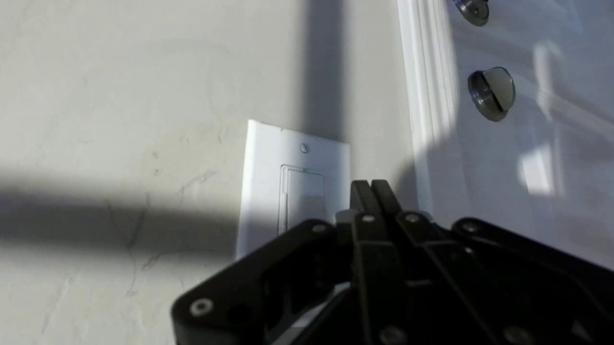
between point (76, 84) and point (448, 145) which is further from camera point (448, 145)
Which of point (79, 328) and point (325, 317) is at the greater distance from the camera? point (79, 328)
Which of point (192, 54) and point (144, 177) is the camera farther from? point (192, 54)
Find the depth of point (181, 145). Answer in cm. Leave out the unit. 20.7
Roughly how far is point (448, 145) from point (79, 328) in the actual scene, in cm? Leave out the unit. 29.0
